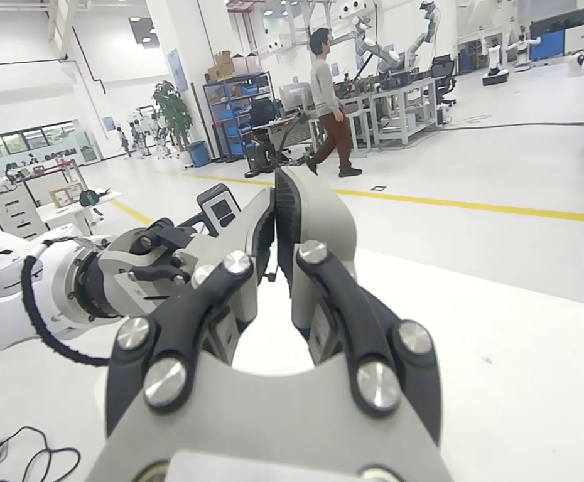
Distance of the spot at column 262, row 170 from the lens? Answer in feet. A rough figure will do. Say it as you would aloud.
fourteen feet
Give an estimate of the distance between the spot at column 342, row 55 and the spot at column 300, row 352. Answer in feet. A rough figure will do. Say it as you would aloud.
twenty feet
Give the depth of the spot at column 533, row 12 relative to the camera. Answer in feet. A rough figure will do. Say it as you would aloud.
sixteen feet
Measure the straight-line distance from the spot at column 49, row 64 to the spot at column 262, row 170. Answer in feet. A rough figure will do. Say it as you would aloud.
twenty feet
What's the distance from my viewpoint to the spot at column 49, row 64? Answer in feet. A rough figure will do. Say it as you would aloud.
eighteen feet
